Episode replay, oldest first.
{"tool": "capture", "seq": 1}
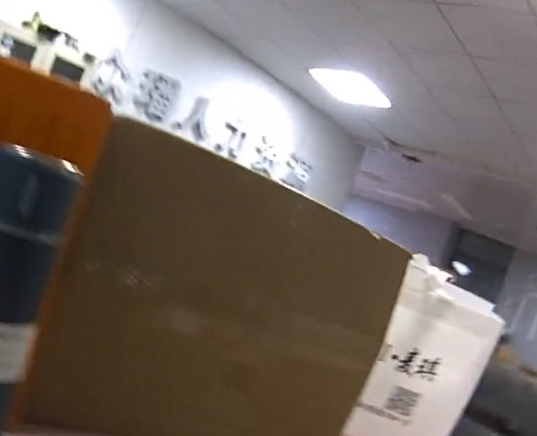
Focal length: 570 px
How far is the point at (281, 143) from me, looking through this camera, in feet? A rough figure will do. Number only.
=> 18
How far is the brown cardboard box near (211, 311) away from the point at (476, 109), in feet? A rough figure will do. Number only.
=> 14
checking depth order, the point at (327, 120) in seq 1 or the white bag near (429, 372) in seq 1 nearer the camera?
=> white bag near (429, 372) in seq 1
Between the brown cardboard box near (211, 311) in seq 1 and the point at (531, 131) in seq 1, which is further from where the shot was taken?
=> point at (531, 131) in seq 1
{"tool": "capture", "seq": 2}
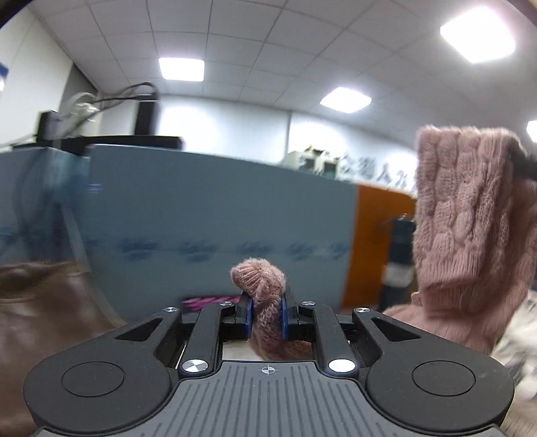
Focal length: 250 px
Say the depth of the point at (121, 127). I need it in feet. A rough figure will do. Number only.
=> 10
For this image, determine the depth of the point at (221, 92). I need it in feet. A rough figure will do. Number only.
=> 11
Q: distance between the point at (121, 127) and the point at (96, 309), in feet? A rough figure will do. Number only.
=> 13
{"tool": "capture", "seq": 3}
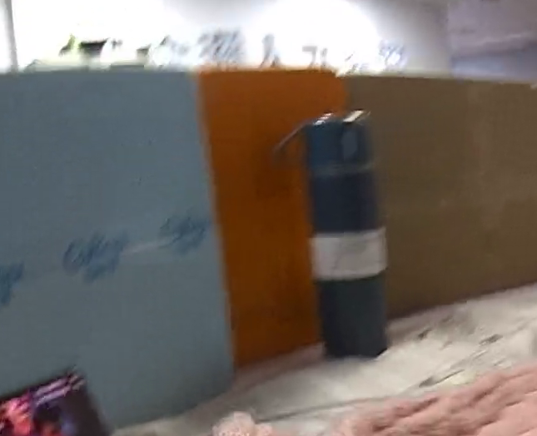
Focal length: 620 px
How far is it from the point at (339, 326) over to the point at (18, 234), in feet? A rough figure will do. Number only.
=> 1
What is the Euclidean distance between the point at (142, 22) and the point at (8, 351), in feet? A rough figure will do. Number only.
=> 14
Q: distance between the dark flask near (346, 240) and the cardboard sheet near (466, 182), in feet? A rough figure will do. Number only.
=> 1
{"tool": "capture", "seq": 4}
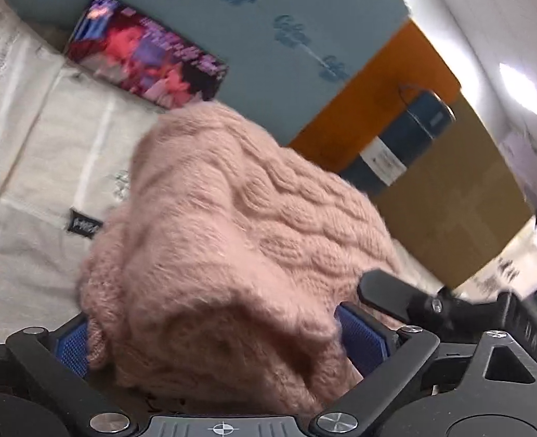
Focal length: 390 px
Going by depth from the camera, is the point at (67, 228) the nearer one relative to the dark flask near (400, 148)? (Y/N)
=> Y
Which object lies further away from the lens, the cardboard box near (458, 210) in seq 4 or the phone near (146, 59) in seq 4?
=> cardboard box
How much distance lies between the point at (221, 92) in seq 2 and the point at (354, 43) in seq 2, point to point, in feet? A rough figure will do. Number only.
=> 7
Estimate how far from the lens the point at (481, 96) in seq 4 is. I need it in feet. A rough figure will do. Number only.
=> 16
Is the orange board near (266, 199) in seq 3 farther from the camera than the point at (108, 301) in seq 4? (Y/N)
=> Y
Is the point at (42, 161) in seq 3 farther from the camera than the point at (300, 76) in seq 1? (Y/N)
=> N
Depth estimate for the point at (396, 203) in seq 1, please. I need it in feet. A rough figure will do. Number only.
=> 21
